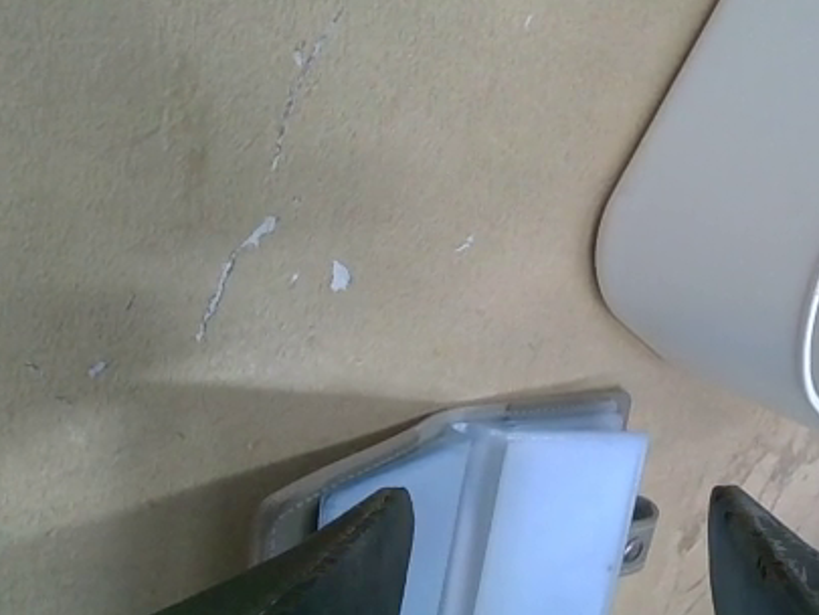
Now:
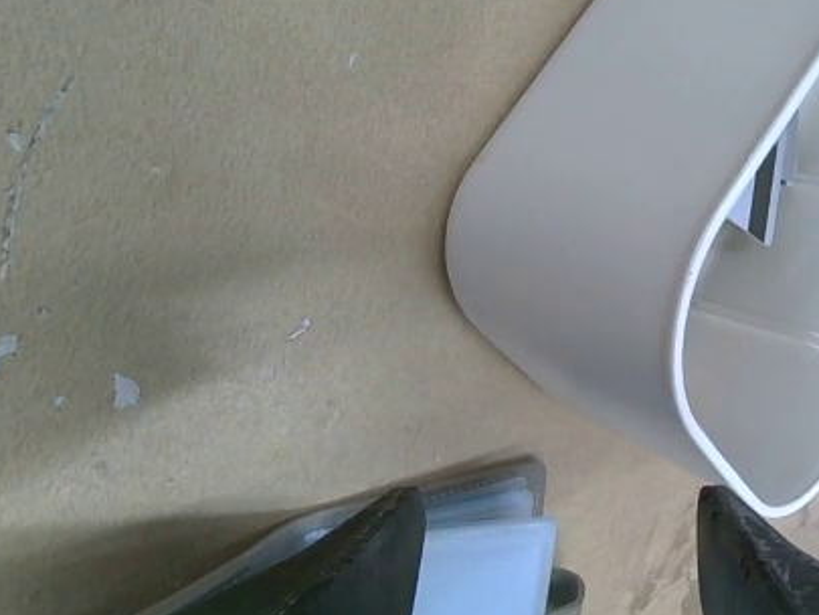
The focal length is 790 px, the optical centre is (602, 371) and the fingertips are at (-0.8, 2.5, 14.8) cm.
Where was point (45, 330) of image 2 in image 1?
[294, 216]
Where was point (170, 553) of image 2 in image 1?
[351, 424]
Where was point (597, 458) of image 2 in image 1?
[668, 398]
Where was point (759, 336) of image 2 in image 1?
out of view
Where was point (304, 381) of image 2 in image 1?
[462, 290]
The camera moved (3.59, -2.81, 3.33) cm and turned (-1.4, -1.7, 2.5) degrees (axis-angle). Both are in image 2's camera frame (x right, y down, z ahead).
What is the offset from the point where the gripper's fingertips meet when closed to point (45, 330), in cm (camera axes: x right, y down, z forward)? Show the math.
In image 1: (294, 216)
Lens distortion: small
With the camera's turn undone = (294, 216) rotated by (1.4, 1.7, -2.5) degrees = (312, 211)
Parallax in x = 312 - 45 = 267 px
Pixels from centre = 312 - 602 = -290 px
Depth = (focal length * move right - pixels from centre * move ahead) / parallax = (790 * 3.59 - (-290) * 3.33) / 267 = (2836.1 - (-965.7)) / 267 = 3801.8 / 267 = 14.2 cm
Right of the camera = (x - centre x) * depth / focal length = (45 - 602) * 14.2 / 790 = -10.0 cm
Down from the camera = (y - centre y) * depth / focal length = (330 - 371) * 14.2 / 790 = -0.7 cm
Offset = (right, down, depth) - fingertips = (-10.0, -0.7, 14.2) - (-0.8, 2.5, 14.8) = (-9.2, -3.2, -0.6) cm
Between the fingers? no
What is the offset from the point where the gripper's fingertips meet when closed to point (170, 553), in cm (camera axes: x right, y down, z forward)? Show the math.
In image 1: (351, 424)
Lens distortion: small
With the camera's turn undone = (351, 424) rotated by (1.4, 1.7, -2.5) degrees = (379, 415)
Parallax in x = 379 - 170 = 209 px
Pixels from centre = 379 - 602 = -223 px
Depth = (focal length * move right - pixels from centre * move ahead) / parallax = (790 * 3.59 - (-223) * 3.33) / 209 = (2836.1 - (-742.59)) / 209 = 3578.69 / 209 = 17.1 cm
Right of the camera ≈ -9.5 cm
Down from the camera ≈ 4.0 cm
Offset = (right, down, depth) - fingertips = (-9.5, 4.0, 17.1) - (-0.8, 2.5, 14.8) = (-8.7, 1.5, 2.3) cm
Between the fingers? no
